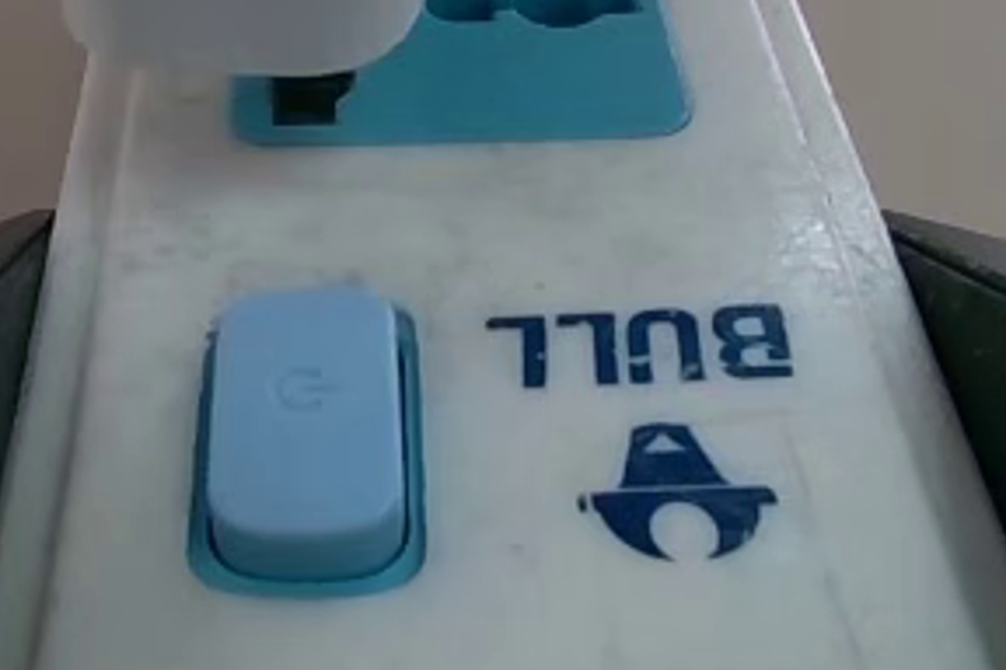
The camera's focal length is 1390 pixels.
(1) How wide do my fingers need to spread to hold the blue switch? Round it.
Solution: 1 centimeter
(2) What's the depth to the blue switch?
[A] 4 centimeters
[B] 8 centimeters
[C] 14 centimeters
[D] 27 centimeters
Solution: B
